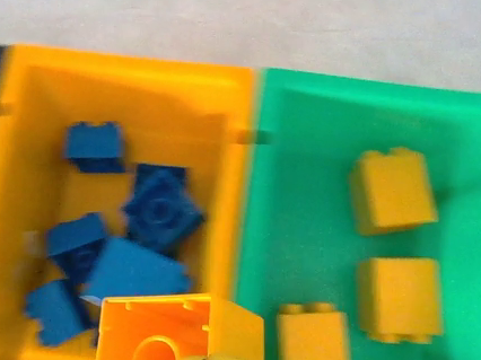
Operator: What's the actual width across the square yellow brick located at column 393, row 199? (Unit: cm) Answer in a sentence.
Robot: It's about 4.1 centimeters across.
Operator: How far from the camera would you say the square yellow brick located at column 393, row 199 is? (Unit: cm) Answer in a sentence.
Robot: The camera is 23.5 centimeters from the square yellow brick located at column 393, row 199.
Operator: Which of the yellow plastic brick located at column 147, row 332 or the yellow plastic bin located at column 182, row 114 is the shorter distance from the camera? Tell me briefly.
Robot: Closer: the yellow plastic brick
